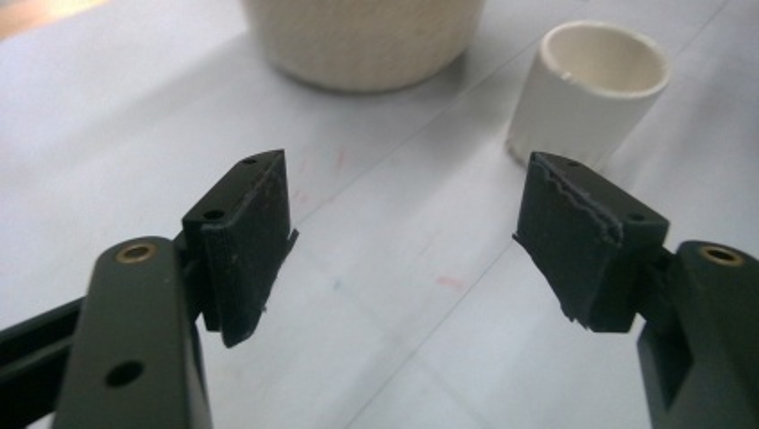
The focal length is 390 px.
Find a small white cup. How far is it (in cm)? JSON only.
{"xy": [598, 72], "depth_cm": 22.4}
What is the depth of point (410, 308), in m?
0.192
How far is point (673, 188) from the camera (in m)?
0.237
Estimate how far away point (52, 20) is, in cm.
32.1
